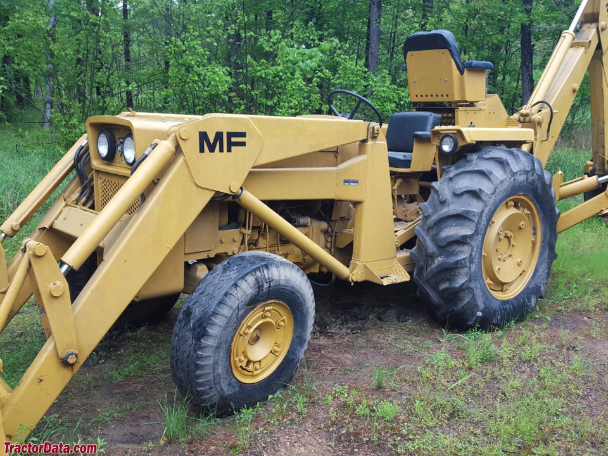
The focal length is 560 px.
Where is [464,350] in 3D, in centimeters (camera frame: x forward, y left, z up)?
(413, -118, -90)

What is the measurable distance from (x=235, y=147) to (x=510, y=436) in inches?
87.9

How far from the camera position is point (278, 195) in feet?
12.5

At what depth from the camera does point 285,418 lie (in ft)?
10.5

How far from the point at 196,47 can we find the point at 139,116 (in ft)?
18.4

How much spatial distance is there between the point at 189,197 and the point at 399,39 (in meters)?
13.7

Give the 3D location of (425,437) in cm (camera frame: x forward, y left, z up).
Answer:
(305, -66, -113)

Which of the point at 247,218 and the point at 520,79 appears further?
the point at 520,79

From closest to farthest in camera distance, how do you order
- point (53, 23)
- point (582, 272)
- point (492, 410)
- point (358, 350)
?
point (492, 410)
point (358, 350)
point (582, 272)
point (53, 23)

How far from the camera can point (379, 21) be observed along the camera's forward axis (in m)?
12.4

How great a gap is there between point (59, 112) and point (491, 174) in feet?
26.0

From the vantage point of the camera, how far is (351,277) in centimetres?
417

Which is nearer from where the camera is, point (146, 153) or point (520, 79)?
point (146, 153)

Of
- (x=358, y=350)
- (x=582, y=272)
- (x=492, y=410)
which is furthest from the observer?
(x=582, y=272)

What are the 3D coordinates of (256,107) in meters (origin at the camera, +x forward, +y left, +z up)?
(10.22, 0.87, 2.18)

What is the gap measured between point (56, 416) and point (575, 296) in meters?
4.50

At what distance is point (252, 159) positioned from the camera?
3424mm

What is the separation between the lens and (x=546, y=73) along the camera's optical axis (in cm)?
568

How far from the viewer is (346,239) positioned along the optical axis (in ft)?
14.7

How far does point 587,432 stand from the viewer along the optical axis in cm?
311

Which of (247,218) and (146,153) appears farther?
(247,218)

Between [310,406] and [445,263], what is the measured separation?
5.00 feet

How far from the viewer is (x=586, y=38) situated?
579 centimetres
